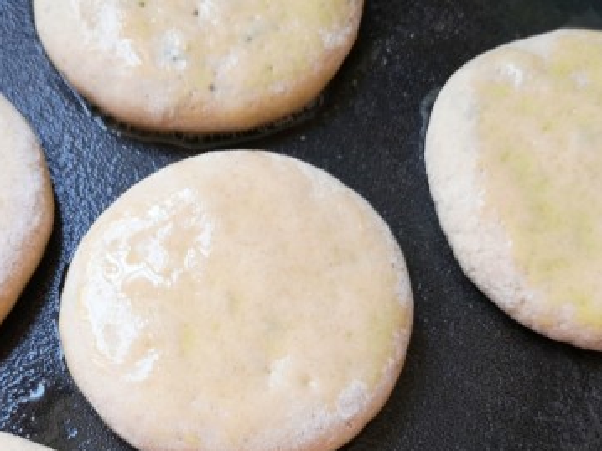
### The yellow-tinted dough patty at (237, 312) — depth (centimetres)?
38.3 centimetres

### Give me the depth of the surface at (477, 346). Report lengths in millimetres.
401 millimetres

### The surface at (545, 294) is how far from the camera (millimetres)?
392 millimetres

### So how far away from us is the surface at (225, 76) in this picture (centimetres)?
40.3 centimetres

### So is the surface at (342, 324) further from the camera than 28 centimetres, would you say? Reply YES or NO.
YES

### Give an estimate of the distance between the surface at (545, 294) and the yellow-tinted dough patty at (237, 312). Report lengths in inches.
3.1 inches

